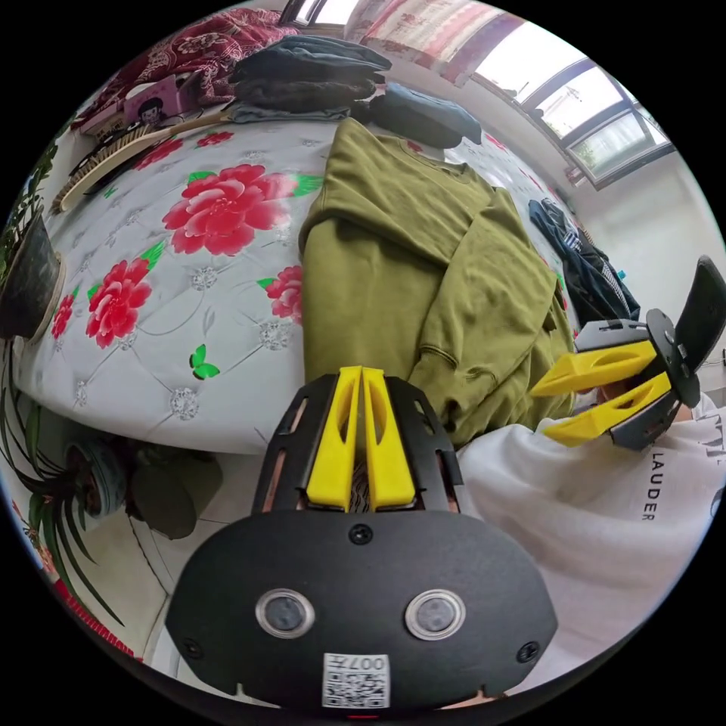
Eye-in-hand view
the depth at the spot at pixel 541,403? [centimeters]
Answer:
Somewhere near 35.4 centimetres.
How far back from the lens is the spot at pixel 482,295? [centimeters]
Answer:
35.0 centimetres from the camera.
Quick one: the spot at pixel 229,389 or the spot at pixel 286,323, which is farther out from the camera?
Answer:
That's the spot at pixel 286,323.
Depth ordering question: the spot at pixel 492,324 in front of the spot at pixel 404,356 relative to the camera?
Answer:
no
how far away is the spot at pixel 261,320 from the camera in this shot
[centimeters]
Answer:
Depth: 25.6 centimetres.
